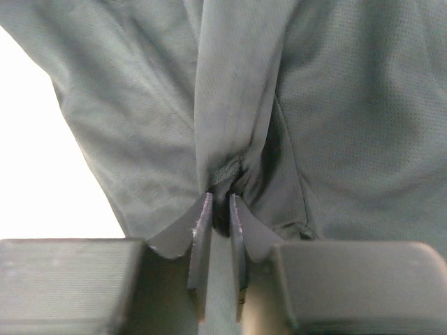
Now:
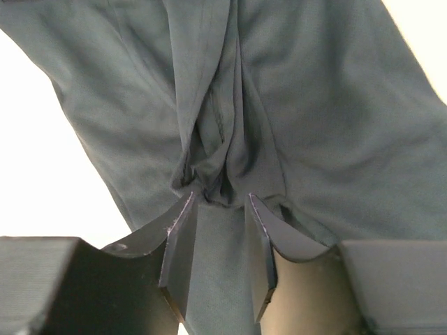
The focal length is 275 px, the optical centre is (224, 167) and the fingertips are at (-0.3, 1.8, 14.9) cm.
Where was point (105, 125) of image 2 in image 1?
[105, 132]
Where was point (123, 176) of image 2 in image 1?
[123, 188]
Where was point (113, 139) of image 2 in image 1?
[113, 148]
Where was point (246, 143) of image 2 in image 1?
[261, 159]
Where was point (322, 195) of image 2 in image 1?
[350, 224]
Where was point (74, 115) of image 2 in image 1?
[73, 119]
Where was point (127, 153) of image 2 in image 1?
[128, 164]
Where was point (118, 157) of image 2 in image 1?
[118, 167]
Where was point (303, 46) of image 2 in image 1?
[335, 45]
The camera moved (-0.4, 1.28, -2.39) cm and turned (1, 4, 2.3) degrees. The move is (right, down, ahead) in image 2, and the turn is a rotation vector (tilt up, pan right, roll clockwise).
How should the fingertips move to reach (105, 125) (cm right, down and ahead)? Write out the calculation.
In image 1: (105, 132)
Lens distortion: small
Corrected for the turn = (105, 132) rotated by (-1, -4, -2.3) degrees = (80, 141)
Parallax in x = 80 - 105 = -25 px
Pixels from centre = 80 - 224 = -144 px
Depth = (focal length * move right - pixels from centre * move ahead) / parallax = (275 * (-0.4) - (-144) * (-2.39)) / (-25) = (-110 - 344.16) / (-25) = -454.16 / (-25) = 18.2 cm
Right of the camera = (x - centre x) * depth / focal length = (105 - 224) * 18.2 / 275 = -7.9 cm
Down from the camera = (y - centre y) * depth / focal length = (125 - 167) * 18.2 / 275 = -2.8 cm
From the fingertips = (right, down, depth) - fingertips = (-7.9, -2.8, 18.2) - (-0.3, 1.8, 14.9) = (-7.6, -4.6, 3.3) cm
Between the fingers? no
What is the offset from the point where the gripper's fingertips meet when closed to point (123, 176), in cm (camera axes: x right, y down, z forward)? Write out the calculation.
In image 1: (123, 188)
Lens distortion: small
Corrected for the turn = (123, 188) rotated by (-1, -4, -2.3) degrees = (101, 198)
Parallax in x = 101 - 123 = -22 px
Pixels from centre = 101 - 224 = -123 px
Depth = (focal length * move right - pixels from centre * move ahead) / parallax = (275 * (-0.4) - (-123) * (-2.39)) / (-22) = (-110 - 293.97) / (-22) = -403.97 / (-22) = 18.4 cm
Right of the camera = (x - centre x) * depth / focal length = (123 - 224) * 18.4 / 275 = -6.8 cm
Down from the camera = (y - centre y) * depth / focal length = (176 - 167) * 18.4 / 275 = 0.6 cm
From the fingertips = (right, down, depth) - fingertips = (-6.8, 0.6, 18.4) - (-0.3, 1.8, 14.9) = (-6.5, -1.2, 3.5) cm
Between the fingers? no
